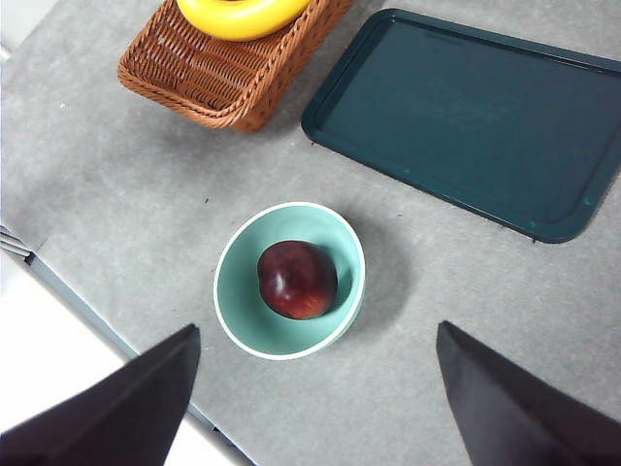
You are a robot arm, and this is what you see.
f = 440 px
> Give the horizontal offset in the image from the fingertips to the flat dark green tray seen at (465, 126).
126 millimeters right
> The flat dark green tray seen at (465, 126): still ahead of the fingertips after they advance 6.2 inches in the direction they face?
yes
